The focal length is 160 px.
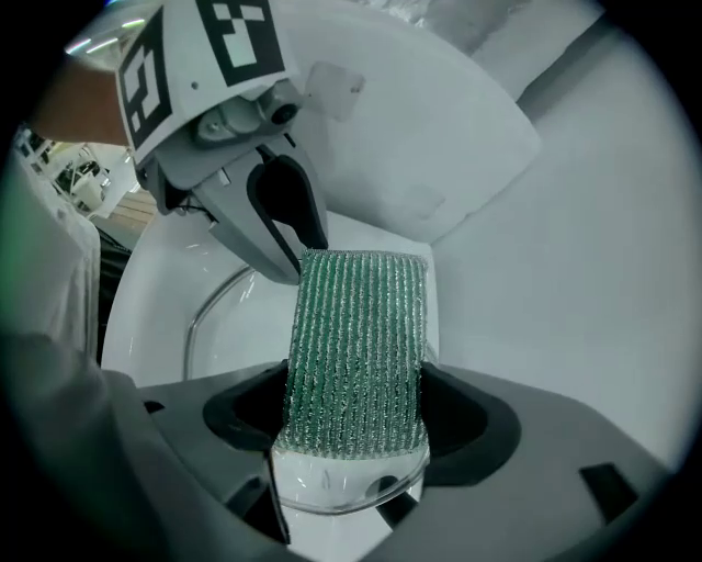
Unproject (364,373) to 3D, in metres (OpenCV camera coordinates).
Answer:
(0.006, 0.045, 0.074)

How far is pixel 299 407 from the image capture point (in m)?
0.07

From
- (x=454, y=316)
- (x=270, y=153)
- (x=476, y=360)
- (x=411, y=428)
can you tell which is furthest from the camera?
(x=454, y=316)

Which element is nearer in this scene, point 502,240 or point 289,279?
point 289,279

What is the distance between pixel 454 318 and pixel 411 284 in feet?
0.62

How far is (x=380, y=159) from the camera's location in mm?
185

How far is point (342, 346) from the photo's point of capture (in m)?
0.08

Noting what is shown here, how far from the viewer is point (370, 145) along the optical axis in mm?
170

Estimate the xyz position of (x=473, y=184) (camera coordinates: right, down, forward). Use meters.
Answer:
(0.168, -0.133, 0.181)

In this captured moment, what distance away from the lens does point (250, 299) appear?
0.18 meters

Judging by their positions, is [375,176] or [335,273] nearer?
[335,273]

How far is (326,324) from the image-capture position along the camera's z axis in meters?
0.09

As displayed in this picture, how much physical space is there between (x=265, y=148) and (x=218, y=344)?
0.20m

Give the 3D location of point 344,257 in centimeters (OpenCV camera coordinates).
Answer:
(-0.5, -1.5, 10.3)

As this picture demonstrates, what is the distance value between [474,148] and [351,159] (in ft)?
0.52

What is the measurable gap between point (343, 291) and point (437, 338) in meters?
0.18

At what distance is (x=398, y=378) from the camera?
0.237 ft

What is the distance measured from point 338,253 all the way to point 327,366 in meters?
0.07

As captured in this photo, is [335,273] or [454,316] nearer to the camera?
[335,273]

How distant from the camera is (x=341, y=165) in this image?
0.20 meters

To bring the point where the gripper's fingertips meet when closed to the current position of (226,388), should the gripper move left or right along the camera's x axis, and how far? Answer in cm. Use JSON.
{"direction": "left", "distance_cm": 3.7}

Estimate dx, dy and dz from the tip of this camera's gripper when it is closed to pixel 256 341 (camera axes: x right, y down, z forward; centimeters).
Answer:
(-10.6, 1.9, 6.5)

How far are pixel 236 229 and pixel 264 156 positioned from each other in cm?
5.8

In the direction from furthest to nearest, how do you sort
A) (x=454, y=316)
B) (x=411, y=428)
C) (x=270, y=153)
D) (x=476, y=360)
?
(x=454, y=316) → (x=476, y=360) → (x=270, y=153) → (x=411, y=428)

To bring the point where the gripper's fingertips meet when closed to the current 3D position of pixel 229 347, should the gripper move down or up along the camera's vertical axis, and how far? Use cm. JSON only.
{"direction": "down", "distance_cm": 2.6}

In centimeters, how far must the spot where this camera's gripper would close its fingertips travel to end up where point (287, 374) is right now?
4.1

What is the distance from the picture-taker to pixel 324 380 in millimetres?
73
